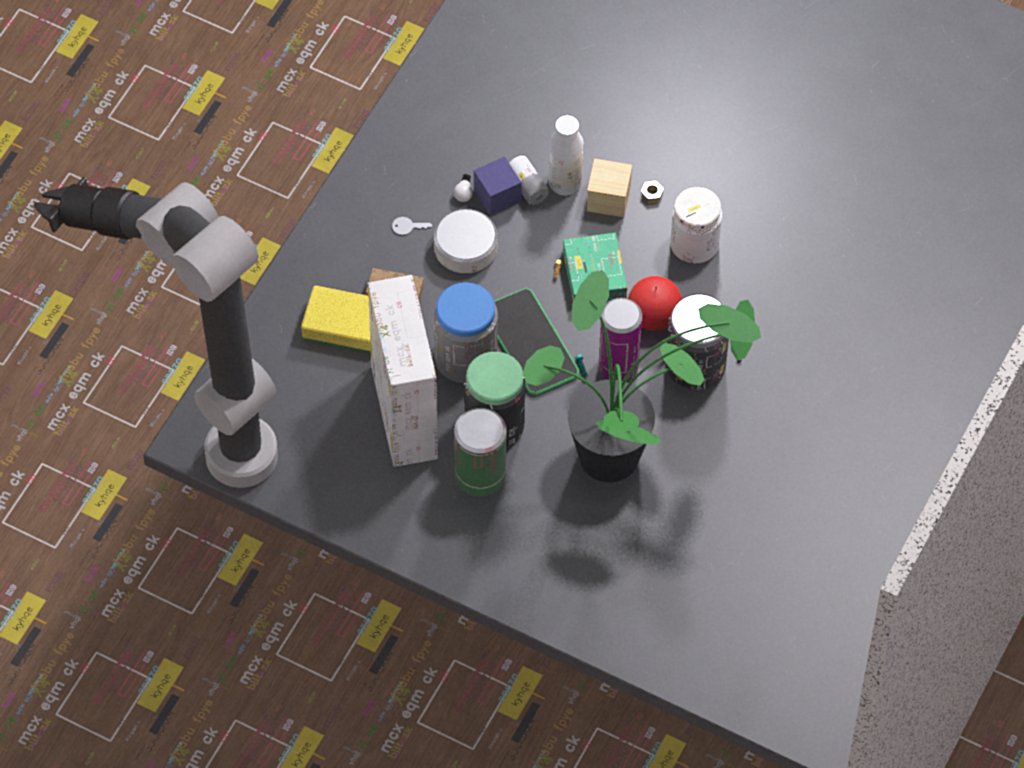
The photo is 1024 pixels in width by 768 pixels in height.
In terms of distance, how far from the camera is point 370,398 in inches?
206.29

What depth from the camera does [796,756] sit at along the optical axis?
4.980 meters

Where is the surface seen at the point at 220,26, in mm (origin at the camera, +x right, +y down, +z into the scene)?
(-469, -575, 6415)

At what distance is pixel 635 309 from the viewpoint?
515.5cm

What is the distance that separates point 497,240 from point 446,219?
7.4cm

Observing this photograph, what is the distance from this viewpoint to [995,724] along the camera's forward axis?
18.999 feet

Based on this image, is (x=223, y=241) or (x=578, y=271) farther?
(x=578, y=271)

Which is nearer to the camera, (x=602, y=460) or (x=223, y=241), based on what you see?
(x=223, y=241)

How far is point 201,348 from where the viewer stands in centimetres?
610.7

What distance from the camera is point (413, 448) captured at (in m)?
5.156

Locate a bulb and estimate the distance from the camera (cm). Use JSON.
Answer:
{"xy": [463, 189], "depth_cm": 537.9}

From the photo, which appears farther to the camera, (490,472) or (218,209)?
(218,209)

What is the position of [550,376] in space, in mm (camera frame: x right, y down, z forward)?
(49, -9, 5032)

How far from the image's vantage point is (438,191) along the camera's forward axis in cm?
540.7

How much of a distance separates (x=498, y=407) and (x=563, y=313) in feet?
0.825

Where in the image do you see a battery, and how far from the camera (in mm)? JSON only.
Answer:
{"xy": [529, 180], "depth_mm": 5378}

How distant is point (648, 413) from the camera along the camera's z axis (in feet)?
16.779

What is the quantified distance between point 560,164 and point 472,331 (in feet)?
1.062

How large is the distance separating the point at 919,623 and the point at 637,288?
71.1 centimetres
